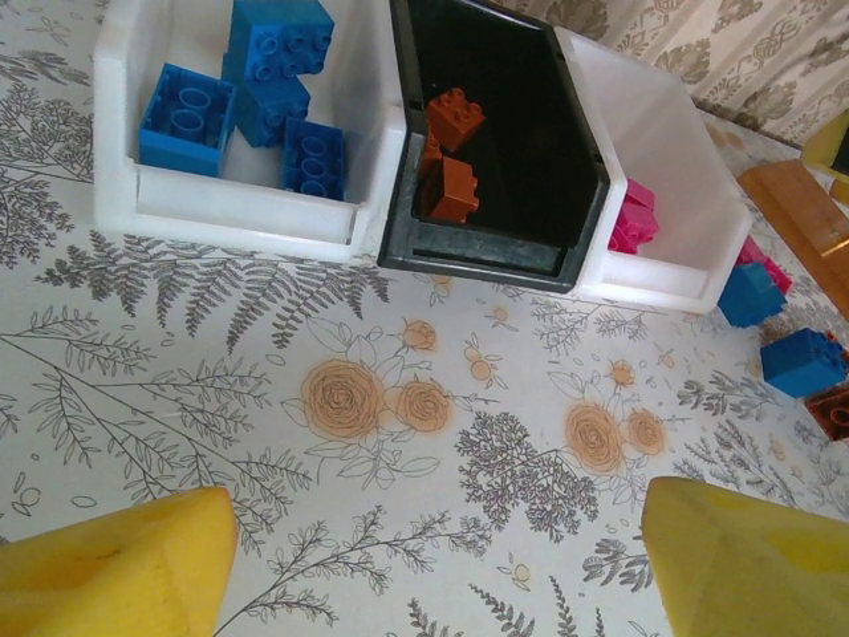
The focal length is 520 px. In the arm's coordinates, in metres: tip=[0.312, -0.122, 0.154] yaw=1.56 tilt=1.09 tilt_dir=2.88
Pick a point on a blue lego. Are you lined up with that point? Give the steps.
Blue lego: at (190, 116)
Where the gripper would land, going straight down: (290, 587)
Gap right in the image ≈ -0.079 m
Gap up in the image ≈ 0.177 m
Image right, in the arm's axes = (cos(yaw), sin(yaw)) = (cos(1.56), sin(1.56)) = (0.011, 1.000)
Image up, in the arm's axes = (-sin(yaw), cos(yaw)) = (-1.000, 0.011)
Move = gap right × image right + gap up × image up = -0.079 × (0.011, 1.000) + 0.177 × (-1.000, 0.011) = (-0.178, -0.077) m
Goal = tip + move = (0.312, -0.122) + (-0.178, -0.077) = (0.134, -0.199) m
Distance to move = √((-0.178)² + (-0.077)²) = 0.194 m
Lined up (within 0.02 m)? 0.194 ≥ 0.02, so no
